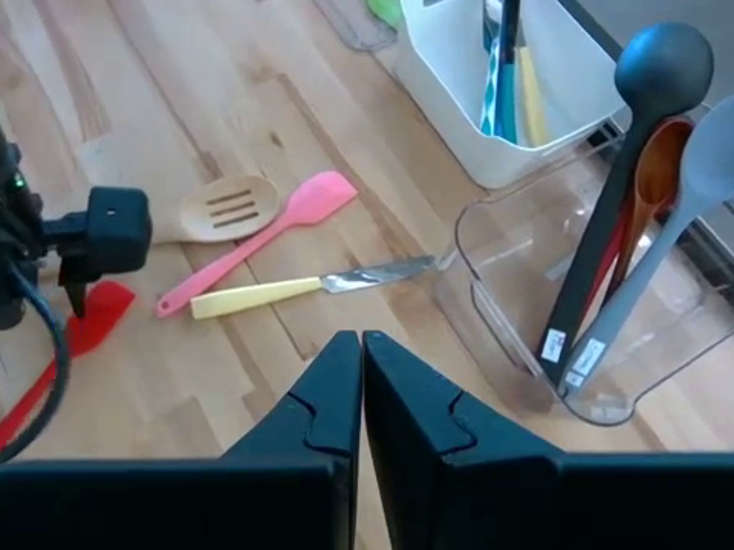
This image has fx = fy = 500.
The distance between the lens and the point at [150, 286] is 0.411 m.
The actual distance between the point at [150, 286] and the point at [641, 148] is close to 0.417 m.
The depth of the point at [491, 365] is 0.430 m.
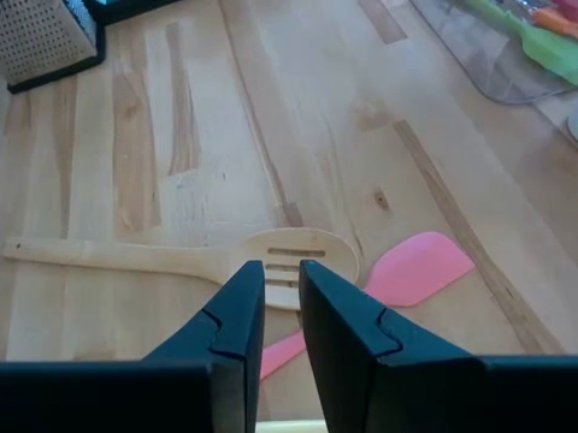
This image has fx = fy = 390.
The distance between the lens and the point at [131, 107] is 0.397 m.
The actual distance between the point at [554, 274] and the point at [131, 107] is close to 0.388 m.
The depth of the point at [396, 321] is 0.073 m.
